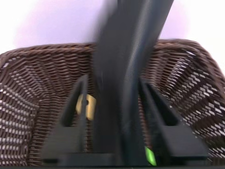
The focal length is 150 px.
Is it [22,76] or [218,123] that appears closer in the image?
[218,123]

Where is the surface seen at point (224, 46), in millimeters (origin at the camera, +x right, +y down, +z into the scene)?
(164, -55, 235)

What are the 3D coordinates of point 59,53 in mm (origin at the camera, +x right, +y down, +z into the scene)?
(-78, -44, 213)

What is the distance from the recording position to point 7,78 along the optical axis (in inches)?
8.05

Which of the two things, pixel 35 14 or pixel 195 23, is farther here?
pixel 195 23

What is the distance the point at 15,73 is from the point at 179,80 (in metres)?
0.25

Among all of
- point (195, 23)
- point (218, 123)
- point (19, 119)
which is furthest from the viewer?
point (19, 119)

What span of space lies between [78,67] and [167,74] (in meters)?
0.14

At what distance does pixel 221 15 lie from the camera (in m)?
0.19

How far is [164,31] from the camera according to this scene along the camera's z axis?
20.8cm

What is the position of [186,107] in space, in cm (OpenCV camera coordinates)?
(10.6, 3.2, 22.7)

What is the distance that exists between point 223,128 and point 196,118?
39mm

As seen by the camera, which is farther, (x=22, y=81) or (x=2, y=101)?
(x=22, y=81)

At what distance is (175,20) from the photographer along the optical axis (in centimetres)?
19.6

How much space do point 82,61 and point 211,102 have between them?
0.569 feet

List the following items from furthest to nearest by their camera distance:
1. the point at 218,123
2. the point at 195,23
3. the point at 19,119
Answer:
the point at 19,119 > the point at 195,23 > the point at 218,123

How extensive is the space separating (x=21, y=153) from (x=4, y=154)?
0.03 meters

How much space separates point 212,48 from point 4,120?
317 mm

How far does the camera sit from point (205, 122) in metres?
0.19

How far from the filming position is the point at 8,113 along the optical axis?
20.3 centimetres

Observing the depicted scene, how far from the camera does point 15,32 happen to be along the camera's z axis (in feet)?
0.65

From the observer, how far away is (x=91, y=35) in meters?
0.21

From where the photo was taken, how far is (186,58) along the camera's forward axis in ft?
0.72
